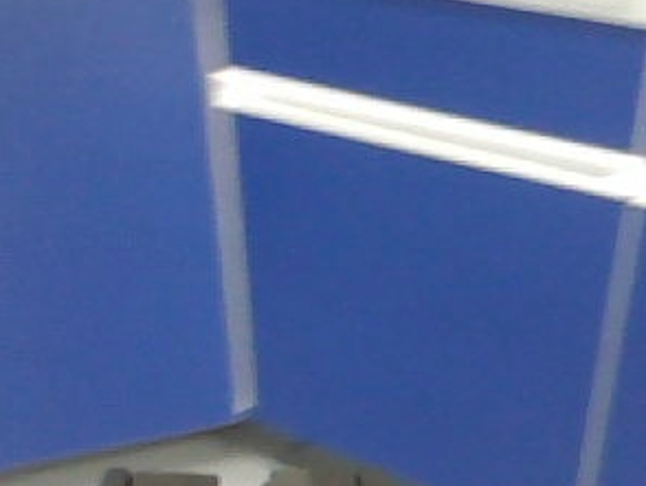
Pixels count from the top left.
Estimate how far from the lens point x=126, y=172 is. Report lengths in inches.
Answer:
41.3 inches, roughly.
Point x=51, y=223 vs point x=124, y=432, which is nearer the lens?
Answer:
Pretty sure it's point x=51, y=223.
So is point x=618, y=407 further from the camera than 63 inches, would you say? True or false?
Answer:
False
